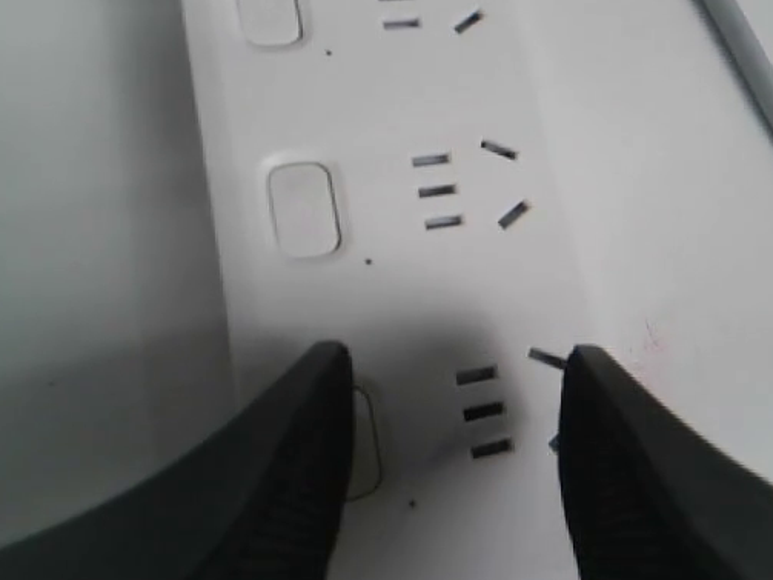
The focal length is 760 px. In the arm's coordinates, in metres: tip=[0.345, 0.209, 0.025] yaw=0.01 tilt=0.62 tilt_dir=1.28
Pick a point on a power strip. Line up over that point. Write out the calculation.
Power strip: pixel (420, 276)
Where the gripper would land: (437, 434)
Offset right in the picture ≈ -0.004 m
Offset up in the picture ≈ 0.028 m
Picture right, in the arm's axes = (cos(yaw), sin(yaw)) = (cos(0.01), sin(0.01)) = (1.000, 0.010)
Picture up, in the arm's axes = (-sin(yaw), cos(yaw)) = (-0.010, 1.000)
Move = offset right * picture right + offset up * picture up = -0.004 * (1.000, 0.010) + 0.028 * (-0.010, 1.000) = (-0.004, 0.028) m
Goal = tip + move = (0.345, 0.209) + (-0.004, 0.028) = (0.341, 0.237) m
Distance to move = sqrt((-0.004)^2 + 0.028^2) = 0.028 m
Already lined up (within 0.02 m)? 0.028 >= 0.02, so no
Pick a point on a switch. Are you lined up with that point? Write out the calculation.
Switch: pixel (364, 448)
Where the gripper would land: (437, 434)
Offset right in the picture ≈ -0.013 m
Offset up in the picture ≈ -0.002 m
Picture right, in the arm's axes = (cos(yaw), sin(yaw)) = (cos(0.01), sin(0.01)) = (1.000, 0.010)
Picture up, in the arm's axes = (-sin(yaw), cos(yaw)) = (-0.010, 1.000)
Move = offset right * picture right + offset up * picture up = -0.013 * (1.000, 0.010) + (-0.002) * (-0.010, 1.000) = (-0.013, -0.002) m
Goal = tip + move = (0.345, 0.209) + (-0.013, -0.002) = (0.332, 0.207) m
Distance to move = sqrt((-0.013)^2 + (-0.002)^2) = 0.013 m
Lined up (within 0.02 m)? 0.013 < 0.02, so yes
